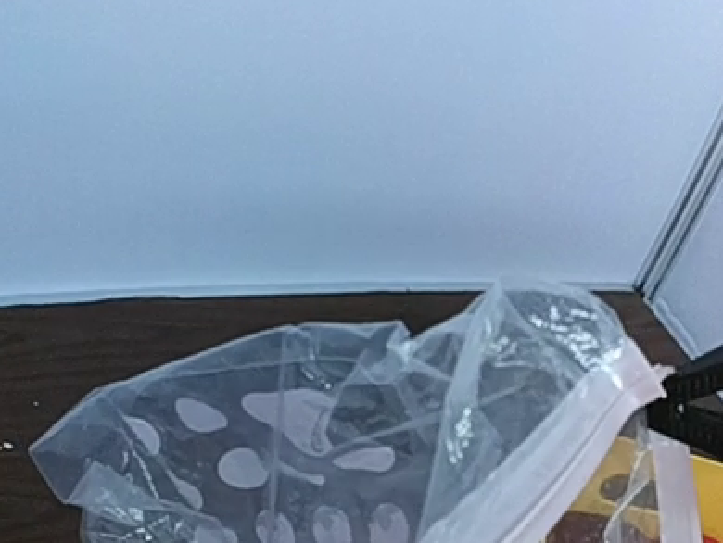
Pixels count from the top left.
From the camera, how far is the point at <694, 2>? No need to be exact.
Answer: 59 cm
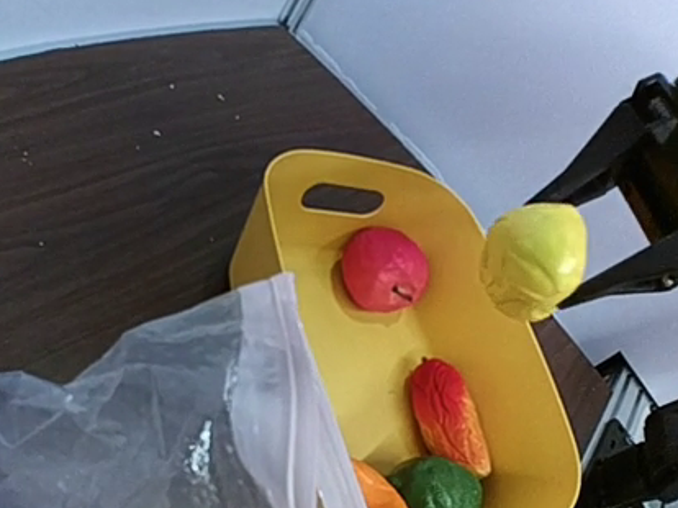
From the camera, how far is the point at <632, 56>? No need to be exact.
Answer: 56 cm
